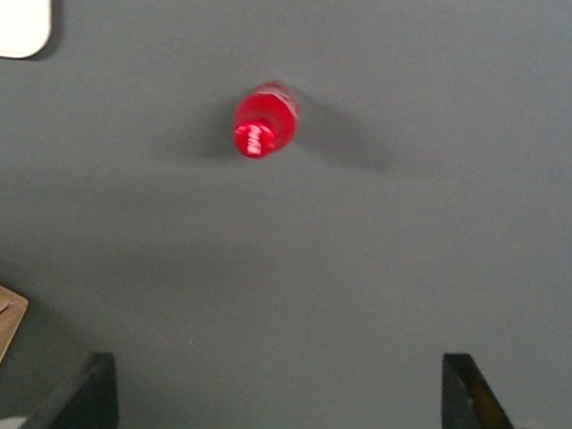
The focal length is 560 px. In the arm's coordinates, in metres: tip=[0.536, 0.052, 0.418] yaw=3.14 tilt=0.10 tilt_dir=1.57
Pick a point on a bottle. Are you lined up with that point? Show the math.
Bottle: at (267, 114)
Where the gripper would land: (300, 131)
Offset right in the image ≈ -0.021 m
Offset up in the image ≈ 0.037 m
Image right, in the arm's axes = (cos(yaw), sin(yaw)) = (cos(3.14), sin(3.14)) = (-1.000, 0.002)
Image up, in the arm's axes = (-sin(yaw), cos(yaw)) = (-0.002, -1.000)
Move = offset right × image right + offset up × image up = -0.021 × (-1.000, 0.002) + 0.037 × (-0.002, -1.000) = (0.021, -0.037) m
Goal = tip + move = (0.536, 0.052) + (0.021, -0.037) = (0.557, 0.015) m
Length of the move = √(0.021² + (-0.037)²) = 0.043 m
Lined up (within 0.02 m)? 0.043 ≥ 0.02, so no
